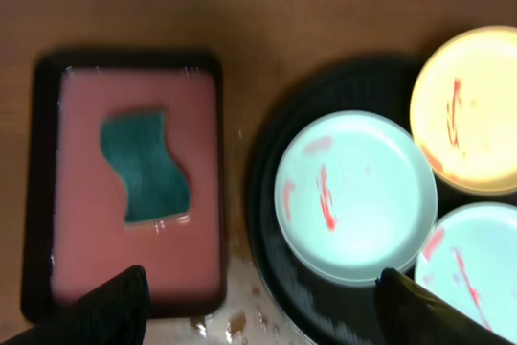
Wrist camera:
Would a small move of the gripper to the camera's left take it farther from the sponge? no
After a pan to centre the sponge that goes twice as far as needed, on which side of centre does the sponge end up, right or left? right
To hide the yellow plate near x=488, y=109, which half of the photo should you cover, the left or right? right
